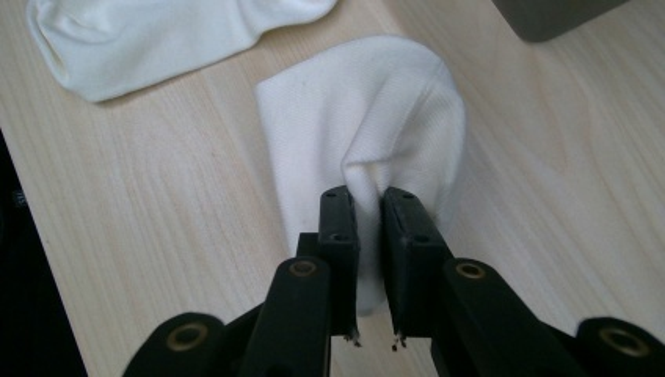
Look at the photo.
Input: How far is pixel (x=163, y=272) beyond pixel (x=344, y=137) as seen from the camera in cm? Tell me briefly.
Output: About 5.6 centimetres.
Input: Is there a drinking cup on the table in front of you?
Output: No, there is no cup in view.
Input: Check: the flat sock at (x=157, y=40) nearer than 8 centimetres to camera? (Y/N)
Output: N
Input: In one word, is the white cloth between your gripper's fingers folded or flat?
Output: Folded
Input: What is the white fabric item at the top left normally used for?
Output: Wearing on a foot
